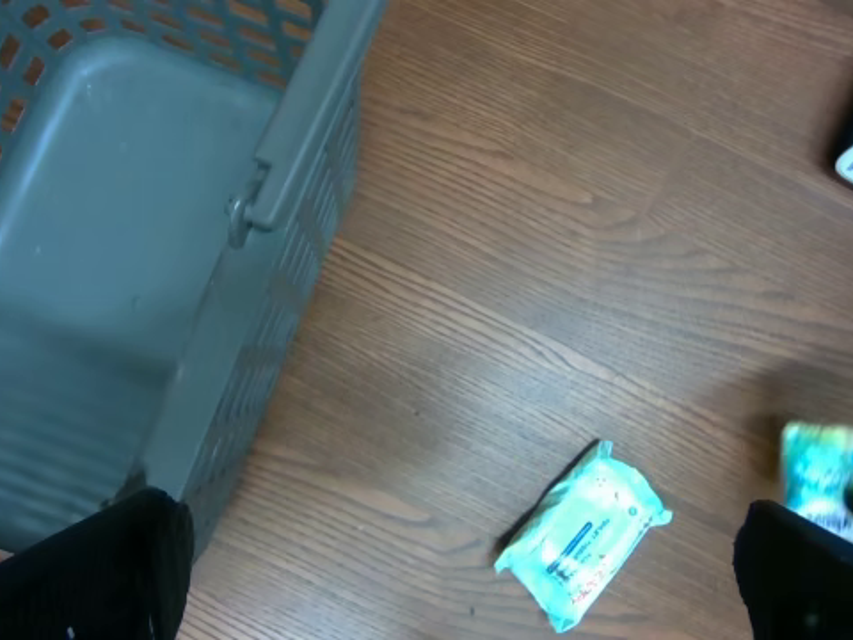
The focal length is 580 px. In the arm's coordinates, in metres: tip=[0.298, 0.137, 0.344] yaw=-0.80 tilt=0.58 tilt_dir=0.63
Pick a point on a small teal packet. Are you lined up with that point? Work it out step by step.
Small teal packet: at (596, 512)
Spot straight below the gripper: (416, 420)
Gap right in the picture ≈ 0.133 m
Gap up in the picture ≈ -0.067 m
Picture right, in the arm's axes = (cos(yaw), sin(yaw)) = (cos(-0.80), sin(-0.80)) = (0.697, -0.717)
Picture up, in the arm's axes = (-sin(yaw), cos(yaw)) = (0.717, 0.697)
Move = gap right · picture right + gap up · picture up = 0.133 · (0.697, -0.717) + (-0.067) · (0.717, 0.697) = (0.045, -0.142) m
New position = tip + move = (0.298, 0.137) + (0.045, -0.142) = (0.343, -0.005) m
Length of the move = √(0.045² + (-0.142)²) = 0.149 m
Lined up (within 0.02 m)? 0.149 ≥ 0.02, so no
